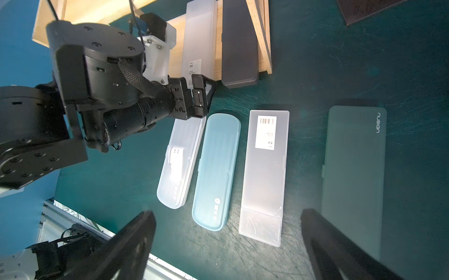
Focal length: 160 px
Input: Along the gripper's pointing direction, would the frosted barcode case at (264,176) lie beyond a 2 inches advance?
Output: Yes.
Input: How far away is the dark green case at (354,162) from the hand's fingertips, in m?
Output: 0.237 meters.
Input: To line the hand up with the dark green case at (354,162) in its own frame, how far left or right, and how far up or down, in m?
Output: 0.191 meters to the right; 0.053 meters down.
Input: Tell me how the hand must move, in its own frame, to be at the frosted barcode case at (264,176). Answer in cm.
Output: 6.9 centimeters to the right; 10.0 centimeters down; 15.4 centimeters forward.
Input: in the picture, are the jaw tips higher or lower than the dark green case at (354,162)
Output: Lower.
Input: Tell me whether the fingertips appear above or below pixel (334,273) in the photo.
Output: Above.
